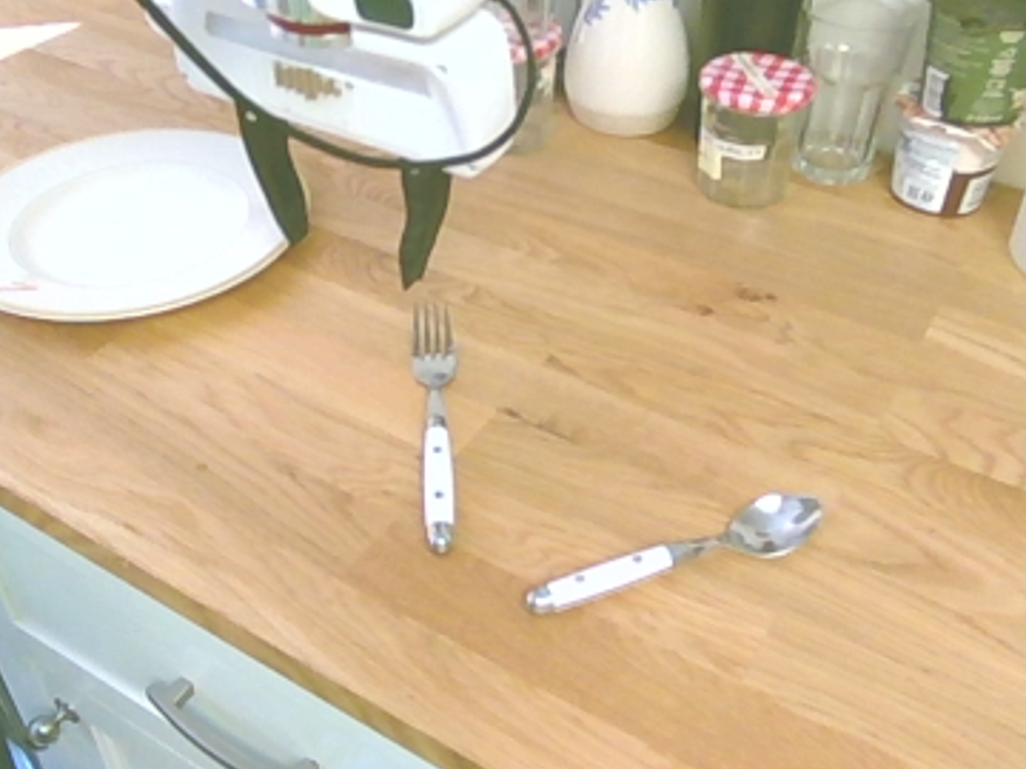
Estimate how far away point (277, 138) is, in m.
0.629
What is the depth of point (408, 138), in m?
0.563
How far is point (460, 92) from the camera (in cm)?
52.2
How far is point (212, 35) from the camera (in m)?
0.594
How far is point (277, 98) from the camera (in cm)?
59.6
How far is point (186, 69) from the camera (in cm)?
62.0
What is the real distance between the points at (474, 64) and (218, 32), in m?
0.157
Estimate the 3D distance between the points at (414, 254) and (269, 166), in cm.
10.1
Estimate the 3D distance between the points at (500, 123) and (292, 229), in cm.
17.6
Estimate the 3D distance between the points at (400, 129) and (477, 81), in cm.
5.7
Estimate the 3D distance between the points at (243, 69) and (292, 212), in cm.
9.6
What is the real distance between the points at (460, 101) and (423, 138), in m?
0.039
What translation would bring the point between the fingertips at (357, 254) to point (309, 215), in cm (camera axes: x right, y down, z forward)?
-3.1, -2.5, 1.3
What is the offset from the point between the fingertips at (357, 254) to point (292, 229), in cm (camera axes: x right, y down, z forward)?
-3.9, -1.5, 0.3
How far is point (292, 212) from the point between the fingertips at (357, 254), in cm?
4.6
